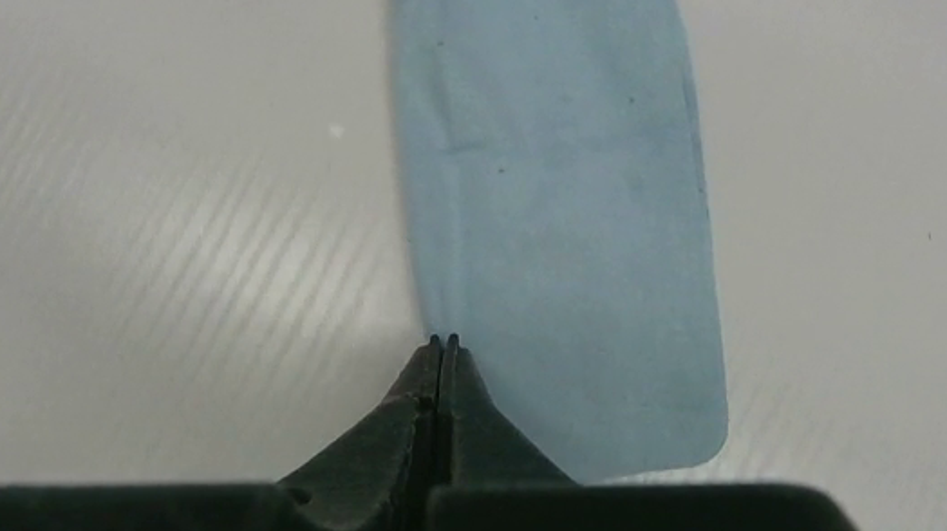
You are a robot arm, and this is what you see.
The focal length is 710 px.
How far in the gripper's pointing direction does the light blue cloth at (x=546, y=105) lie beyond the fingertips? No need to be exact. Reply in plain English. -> Looking down the gripper's axis, the fingertips are behind the light blue cloth at (x=546, y=105) by 0.05 metres.
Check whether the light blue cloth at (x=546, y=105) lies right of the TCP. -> yep
